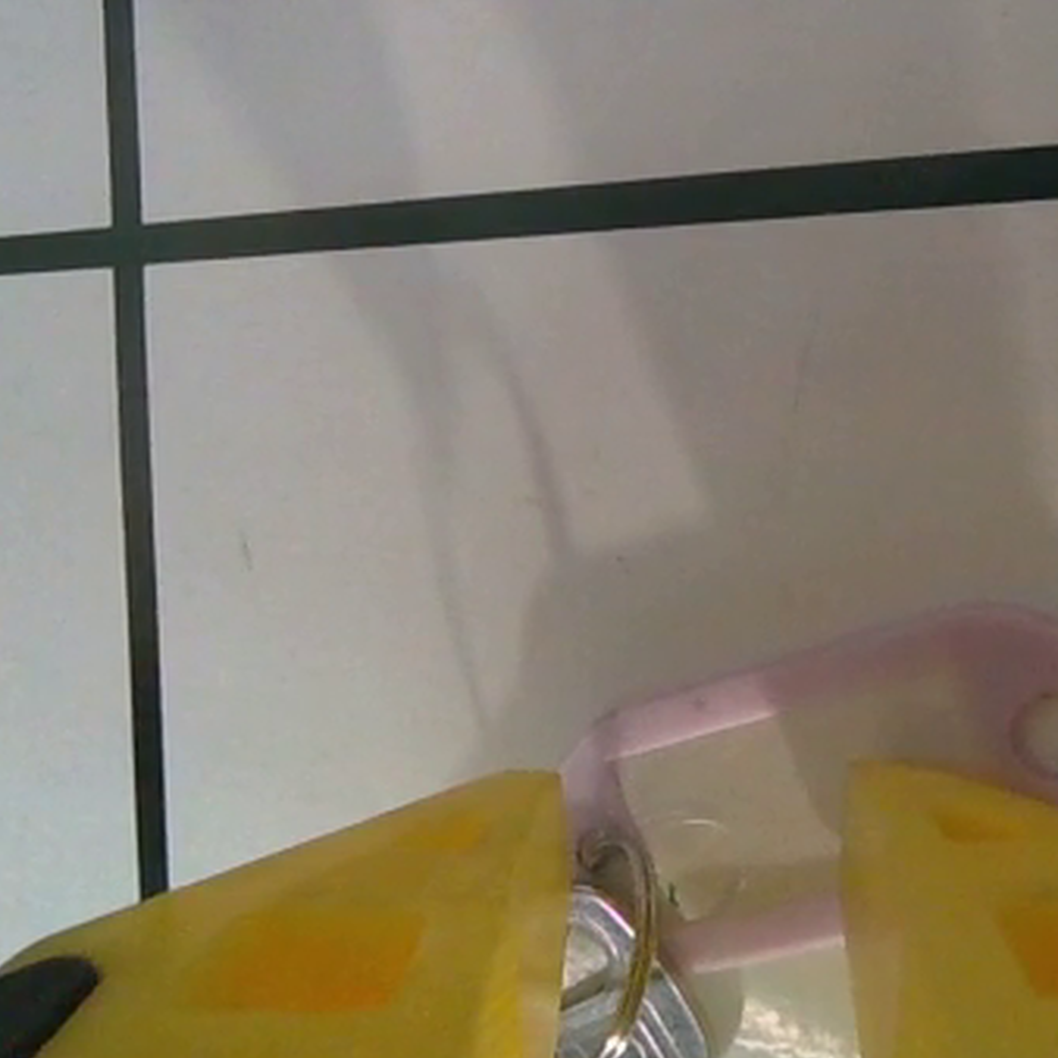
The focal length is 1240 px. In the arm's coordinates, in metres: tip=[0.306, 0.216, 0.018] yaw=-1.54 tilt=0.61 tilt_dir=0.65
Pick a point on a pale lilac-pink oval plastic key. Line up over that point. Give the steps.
Pale lilac-pink oval plastic key: pixel (931, 705)
Going straight down, the gripper lands at: (739, 799)
Gap right in the image ≈ 0.015 m
Gap up in the image ≈ 0.009 m
Image right, in the arm's axes = (cos(yaw), sin(yaw)) = (cos(-1.54), sin(-1.54)) = (0.031, -1.000)
Image up, in the arm's axes = (-sin(yaw), cos(yaw)) = (1.000, 0.031)
Move = gap right × image right + gap up × image up = 0.015 × (0.031, -1.000) + 0.009 × (1.000, 0.031) = (0.009, -0.015) m
New position = tip + move = (0.306, 0.216) + (0.009, -0.015) = (0.315, 0.201) m
Length of the move = √(0.009² + (-0.015)²) = 0.017 m
Lined up already (within 0.02 m)? 0.017 < 0.02, so yes
